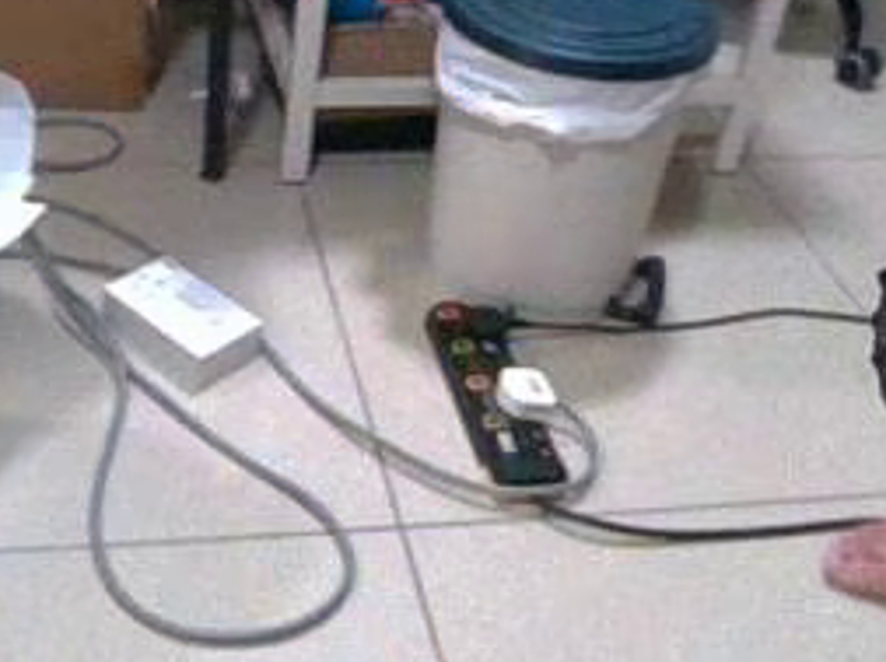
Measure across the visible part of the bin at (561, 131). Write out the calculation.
Actual size ≈ 21.6 cm
Edge pixels: (439, 131), (677, 131)
Size in pixels = 677 - 439 = 238 px
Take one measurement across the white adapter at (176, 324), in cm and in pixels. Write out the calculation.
Actual size ≈ 8.9 cm
Edge pixels: (149, 361), (206, 285)
Size in pixels = √((206 - 149)² + (361 - 285)²) = 95 px
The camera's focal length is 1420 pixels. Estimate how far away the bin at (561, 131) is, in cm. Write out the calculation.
Distance from the camera = focal length × actual size / size in pixels = 1420 × 21.6 / 238 = 128.9 cm
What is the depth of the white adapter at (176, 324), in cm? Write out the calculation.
Distance from the camera = focal length × actual size / size in pixels = 1420 × 8.9 / 95 = 133.0 cm
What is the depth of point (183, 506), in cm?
113.8
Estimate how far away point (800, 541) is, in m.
1.170
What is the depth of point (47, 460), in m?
1.164
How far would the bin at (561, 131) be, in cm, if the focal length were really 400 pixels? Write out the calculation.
Distance from the camera = focal length × actual size / size in pixels = 400 × 21.6 / 238 = 36.3 cm
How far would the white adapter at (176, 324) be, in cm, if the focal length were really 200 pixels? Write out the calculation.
Distance from the camera = focal length × actual size / size in pixels = 200 × 8.9 / 95 = 18.7 cm
